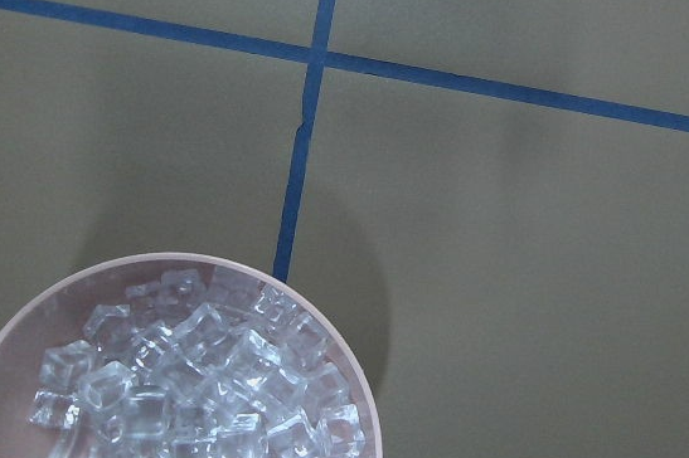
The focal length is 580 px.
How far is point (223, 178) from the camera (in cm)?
36.9
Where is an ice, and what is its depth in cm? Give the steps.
Location: (66, 364)
Opposite edges: (49, 348), (79, 377)
Span in the image = sqrt((79 - 49)^2 + (377 - 348)^2) = 42 px
True span ≈ 2.2 cm
Distance from the camera = focal length * true span / span in the image = 580 * 2.2 / 42 = 30.4 cm
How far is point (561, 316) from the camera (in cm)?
38.2
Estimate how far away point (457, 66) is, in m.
0.37
